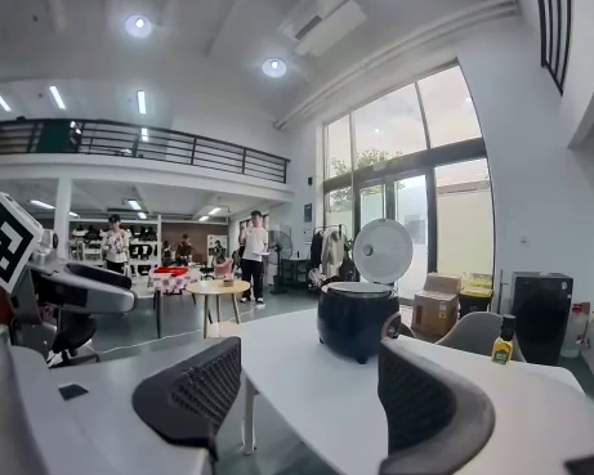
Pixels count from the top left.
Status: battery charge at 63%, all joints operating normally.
Say how far the spot at pixel [135, 140] is from the cooker seen at [354, 317]. I need it in meters.
About 6.53 m.
Can you tell me whether the spot at pixel [441, 198] or the cooker seen at [354, 317] is closer to the camera?
The cooker seen at [354, 317].
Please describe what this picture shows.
The picture shows a bright, high-ceilinged indoor space with a mezzanine, tall windows and several people in the background, while a dark rounded appliance with its lid open and a small bottle with a yellow label stand on a white table in the foreground.
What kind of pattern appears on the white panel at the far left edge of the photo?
The panel bears a bold black-and-white pattern of blocky shapes, resembling a square marker.
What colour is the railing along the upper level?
The railing along the upper level is black.
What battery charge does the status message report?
The status message reports a battery charge of 63%.
Next, the distance between the spot at pixel [371, 76] and the spot at pixel [290, 143]. I need it in meters.
About 3.59 m.
Need depth of the spot at pixel [290, 143] from the camera. I need it in meters.
About 6.85 m.
